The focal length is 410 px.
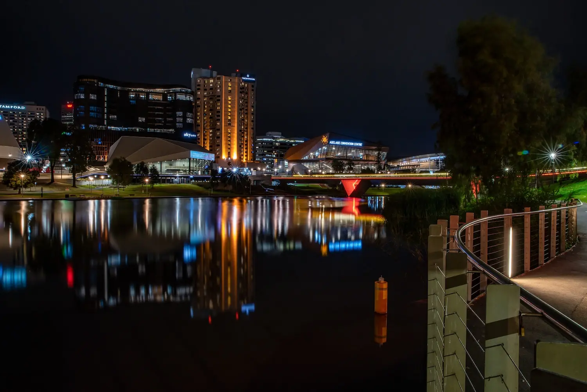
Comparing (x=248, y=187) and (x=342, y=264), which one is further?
(x=248, y=187)

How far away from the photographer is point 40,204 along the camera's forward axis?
40.5 metres

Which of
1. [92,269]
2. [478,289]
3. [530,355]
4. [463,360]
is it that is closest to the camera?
[463,360]

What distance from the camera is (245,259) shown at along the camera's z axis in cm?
1422

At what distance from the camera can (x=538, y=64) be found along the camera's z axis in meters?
21.6

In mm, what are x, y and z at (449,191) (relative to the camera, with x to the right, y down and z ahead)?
(10873, -315, 28938)

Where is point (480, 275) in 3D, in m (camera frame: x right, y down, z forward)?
(3.22, 1.37, 7.14)

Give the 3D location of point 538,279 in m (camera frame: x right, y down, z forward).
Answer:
(4.50, 1.53, 7.61)

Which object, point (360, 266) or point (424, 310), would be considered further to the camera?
point (360, 266)

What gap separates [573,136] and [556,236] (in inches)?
822

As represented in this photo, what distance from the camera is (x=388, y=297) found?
32.0 feet

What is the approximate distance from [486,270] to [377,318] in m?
5.51

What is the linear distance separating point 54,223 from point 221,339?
20.8 metres

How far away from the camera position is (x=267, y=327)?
7602 millimetres

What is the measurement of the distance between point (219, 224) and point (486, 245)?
18.9 meters

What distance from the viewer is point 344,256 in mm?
15289

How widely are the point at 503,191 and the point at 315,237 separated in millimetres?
10755

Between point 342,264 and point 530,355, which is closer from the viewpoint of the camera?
point 530,355

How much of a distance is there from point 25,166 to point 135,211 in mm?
38635

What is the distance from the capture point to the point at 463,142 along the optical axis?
22234 mm

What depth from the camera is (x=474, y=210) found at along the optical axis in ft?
61.7

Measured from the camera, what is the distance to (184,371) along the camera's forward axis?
5770 mm

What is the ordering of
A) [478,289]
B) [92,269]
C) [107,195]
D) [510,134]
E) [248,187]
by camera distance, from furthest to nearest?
[248,187]
[107,195]
[510,134]
[92,269]
[478,289]
